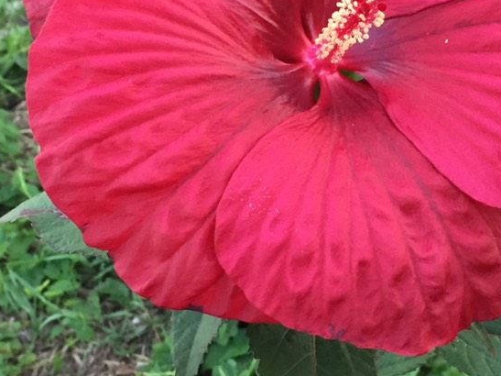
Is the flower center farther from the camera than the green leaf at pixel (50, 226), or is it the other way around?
the green leaf
